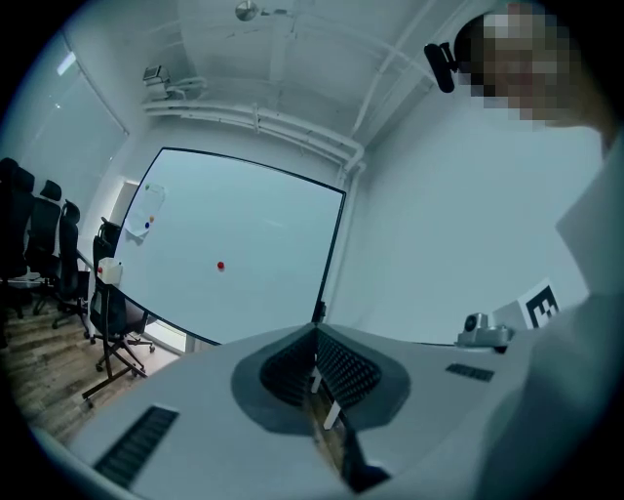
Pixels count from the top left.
The scene depth at the spot at pixel (444,304) is 644 mm.
Subtracting the depth of the spot at pixel (222,229) from that of the spot at pixel (413,318) gives 207 mm.
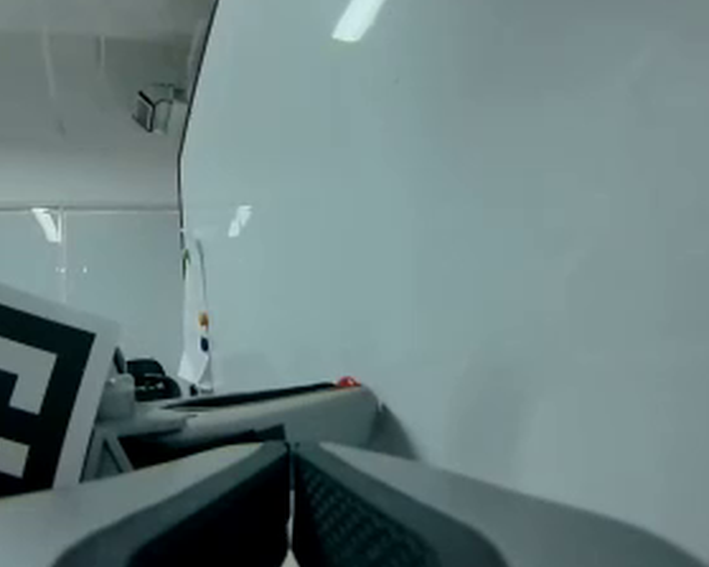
The scene depth at the spot at pixel (130,26) is 2193 mm.
Subtracting the depth of the spot at pixel (542,225) from that of the spot at pixel (163,250) gives 2520 mm.
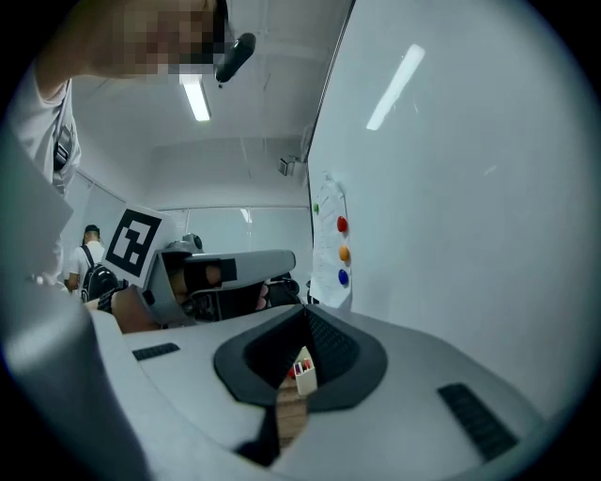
The scene depth at the spot at pixel (235,191) is 2451 mm.
Subtracting the depth of the spot at pixel (423,265) from that of the spot at pixel (286,224) gives 2450 mm.
